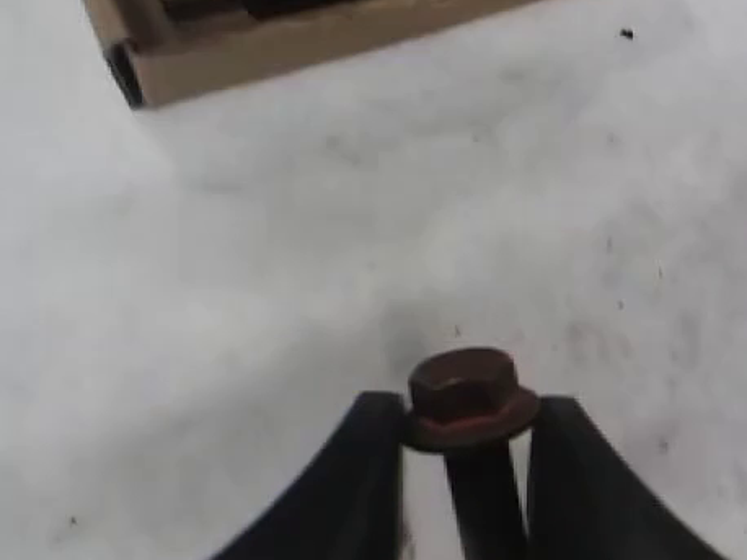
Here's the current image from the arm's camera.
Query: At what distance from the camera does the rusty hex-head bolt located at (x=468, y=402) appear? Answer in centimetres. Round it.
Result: Looks like 11 centimetres.
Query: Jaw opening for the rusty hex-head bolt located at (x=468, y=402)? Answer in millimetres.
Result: Just about 15 millimetres.
